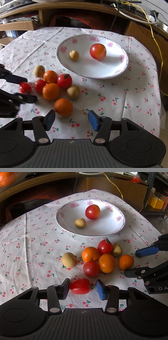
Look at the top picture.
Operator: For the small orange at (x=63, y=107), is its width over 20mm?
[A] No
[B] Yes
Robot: B
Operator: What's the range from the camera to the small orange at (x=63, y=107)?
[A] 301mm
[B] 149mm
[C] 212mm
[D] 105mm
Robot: B
